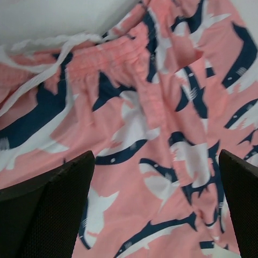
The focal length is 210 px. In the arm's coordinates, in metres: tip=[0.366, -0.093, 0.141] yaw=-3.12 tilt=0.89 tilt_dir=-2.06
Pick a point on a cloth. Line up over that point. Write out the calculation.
Cloth: pixel (145, 96)
Spot straight below the gripper: (110, 133)
Gap right in the image ≈ 0.038 m
Gap up in the image ≈ 0.042 m
Image right, in the arm's axes = (cos(yaw), sin(yaw)) = (cos(-3.12), sin(-3.12)) = (-1.000, -0.022)
Image up, in the arm's axes = (-sin(yaw), cos(yaw)) = (0.022, -1.000)
Move = gap right × image right + gap up × image up = 0.038 × (-1.000, -0.022) + 0.042 × (0.022, -1.000) = (-0.037, -0.043) m
New position = tip + move = (0.366, -0.093) + (-0.037, -0.043) = (0.329, -0.136) m
Distance to move = √((-0.037)² + (-0.043)²) = 0.057 m
Lined up to begin with (within 0.02 m)? 0.057 ≥ 0.02, so no
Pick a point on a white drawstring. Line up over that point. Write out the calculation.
White drawstring: pixel (52, 70)
Spot straight below the gripper: (110, 133)
Gap right in the image ≈ -0.057 m
Gap up in the image ≈ 0.066 m
Image right, in the arm's axes = (cos(yaw), sin(yaw)) = (cos(-3.12), sin(-3.12)) = (-1.000, -0.022)
Image up, in the arm's axes = (-sin(yaw), cos(yaw)) = (0.022, -1.000)
Move = gap right × image right + gap up × image up = -0.057 × (-1.000, -0.022) + 0.066 × (0.022, -1.000) = (0.058, -0.065) m
New position = tip + move = (0.366, -0.093) + (0.058, -0.065) = (0.424, -0.158) m
Distance to move = √(0.058² + (-0.065)²) = 0.087 m
Lined up to begin with (within 0.02 m)? 0.087 ≥ 0.02, so no
